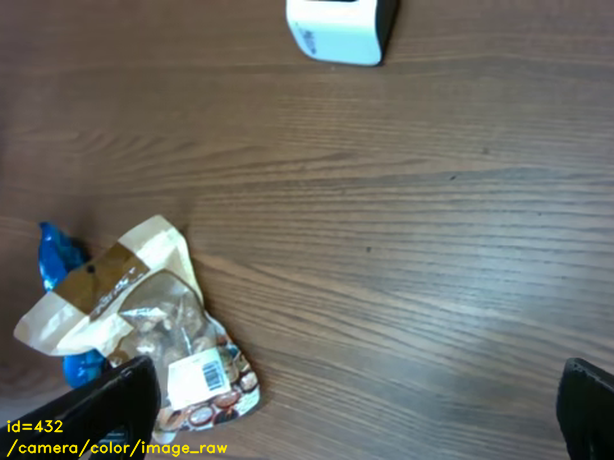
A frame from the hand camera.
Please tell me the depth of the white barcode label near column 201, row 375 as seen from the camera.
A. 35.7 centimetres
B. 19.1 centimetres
A

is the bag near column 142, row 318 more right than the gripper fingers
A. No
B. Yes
A

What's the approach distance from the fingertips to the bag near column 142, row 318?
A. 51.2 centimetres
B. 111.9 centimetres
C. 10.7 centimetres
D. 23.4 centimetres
D

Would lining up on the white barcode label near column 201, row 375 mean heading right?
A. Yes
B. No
B

